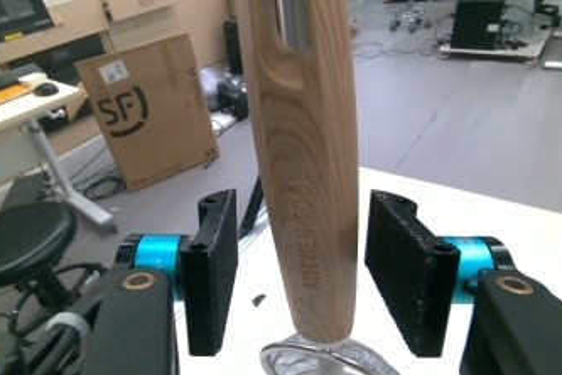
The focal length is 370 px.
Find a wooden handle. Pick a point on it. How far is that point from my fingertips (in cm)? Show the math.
Where the fingertips would meet: at (299, 226), depth ≈ 11.4 cm
Wooden handle: at (301, 88), depth ≈ 8.0 cm
Ahead = object depth - fingertip depth = 8.0 - 11.4 = -3.4 cm
Right of the fingertips ≈ -0.2 cm
Down from the fingertips ≈ -3.2 cm
Total distance = √(ahead² + right² + down²) = √((-3.4)² + (-0.2)² + (-3.2)²) = 4.7 cm
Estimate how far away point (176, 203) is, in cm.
177.6
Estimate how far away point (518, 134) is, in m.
1.886
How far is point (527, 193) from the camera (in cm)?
153.3
